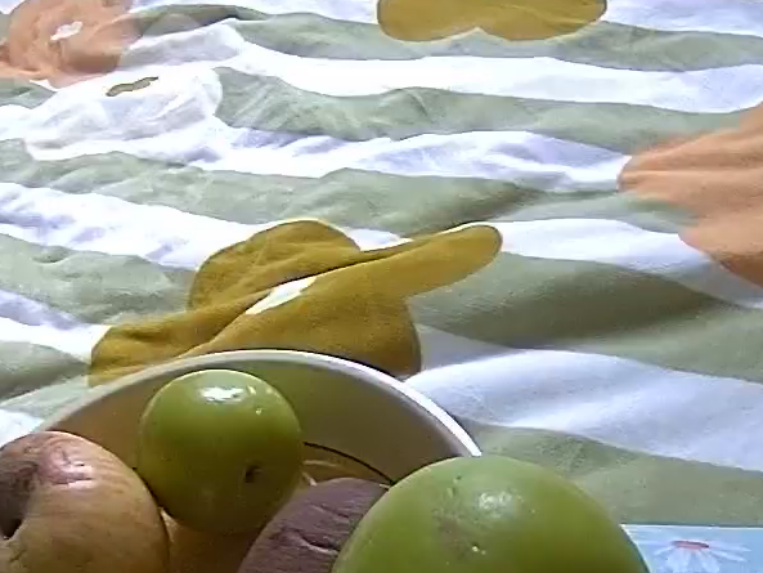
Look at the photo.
**Question:** How wide must the gripper open to fit around the green apple @ (218, 441) (centimetres)? Roughly is fine.
**Answer:** 5 centimetres

**Question:** Of the green apple @ (218, 441) and the flowered bedspread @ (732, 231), which has the smaller depth?
**Answer:** The green apple

**Question:** Camera-to-bowl range (centimetres)? Roughly is fine.
**Answer:** 32 centimetres

